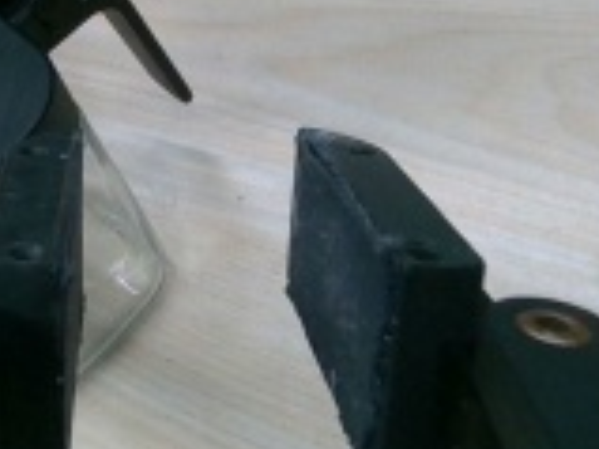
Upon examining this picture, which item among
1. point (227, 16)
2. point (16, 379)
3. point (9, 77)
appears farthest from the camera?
point (227, 16)

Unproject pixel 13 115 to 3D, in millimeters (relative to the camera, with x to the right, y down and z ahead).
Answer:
(-52, -20, 143)

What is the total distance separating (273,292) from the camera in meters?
0.21

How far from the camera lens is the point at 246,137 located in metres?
0.23

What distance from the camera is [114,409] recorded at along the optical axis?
0.658 feet

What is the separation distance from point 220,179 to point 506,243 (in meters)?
0.07

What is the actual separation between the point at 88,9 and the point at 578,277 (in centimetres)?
12.3

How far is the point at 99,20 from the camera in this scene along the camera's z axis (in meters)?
0.27

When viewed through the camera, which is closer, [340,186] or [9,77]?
[340,186]

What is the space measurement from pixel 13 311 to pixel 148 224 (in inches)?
5.24

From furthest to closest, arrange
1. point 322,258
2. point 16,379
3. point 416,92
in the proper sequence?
point 416,92
point 322,258
point 16,379

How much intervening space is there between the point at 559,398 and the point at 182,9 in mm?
220

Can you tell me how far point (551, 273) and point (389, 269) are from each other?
0.439 ft

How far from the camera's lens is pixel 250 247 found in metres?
0.22

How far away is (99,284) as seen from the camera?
0.21m

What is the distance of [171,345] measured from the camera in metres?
0.21

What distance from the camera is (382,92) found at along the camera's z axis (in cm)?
23.5

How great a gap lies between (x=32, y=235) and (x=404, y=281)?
0.03m

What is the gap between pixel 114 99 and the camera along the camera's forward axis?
0.818 feet

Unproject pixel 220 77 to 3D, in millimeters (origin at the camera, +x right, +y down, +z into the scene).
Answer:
(-24, -44, 247)

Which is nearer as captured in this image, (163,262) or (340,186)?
(340,186)

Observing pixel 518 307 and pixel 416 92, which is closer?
pixel 518 307

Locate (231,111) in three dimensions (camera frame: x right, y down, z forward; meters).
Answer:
(-0.020, -0.033, 0.239)
